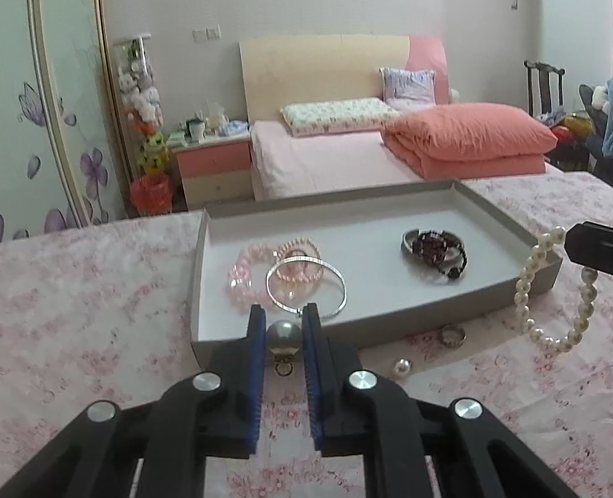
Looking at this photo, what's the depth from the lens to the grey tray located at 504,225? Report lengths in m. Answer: 0.338m
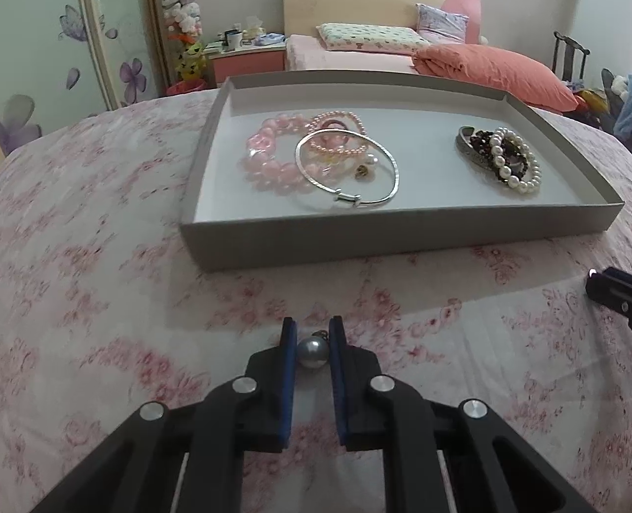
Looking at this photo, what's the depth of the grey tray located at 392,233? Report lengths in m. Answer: 0.139m
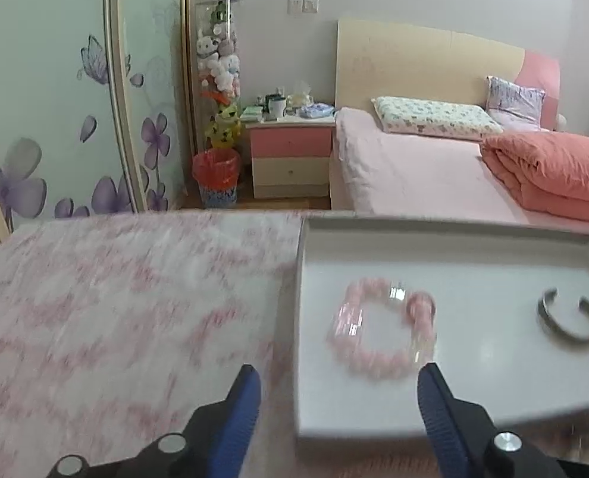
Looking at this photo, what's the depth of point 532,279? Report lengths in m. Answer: 0.291m
